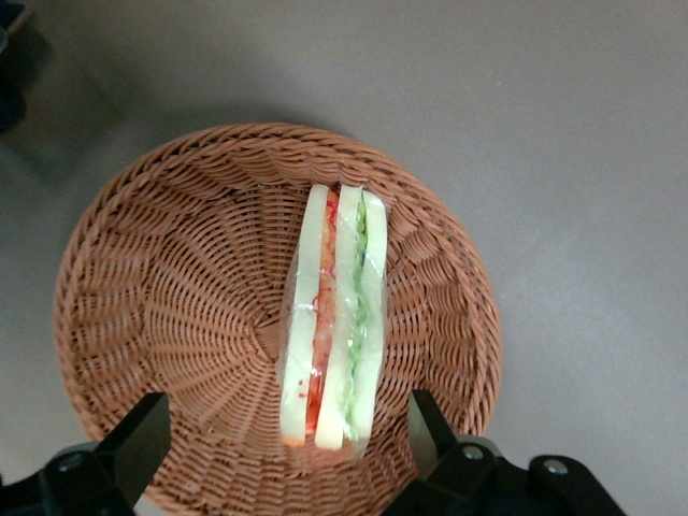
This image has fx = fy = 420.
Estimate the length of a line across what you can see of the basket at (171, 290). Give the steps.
Real size ≈ 28.8 cm
Edges: (54, 319), (499, 319)
Size in pixels = 499 - 54 = 445 px
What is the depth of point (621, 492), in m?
0.330
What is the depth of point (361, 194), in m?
0.250
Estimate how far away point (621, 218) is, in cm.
28.7
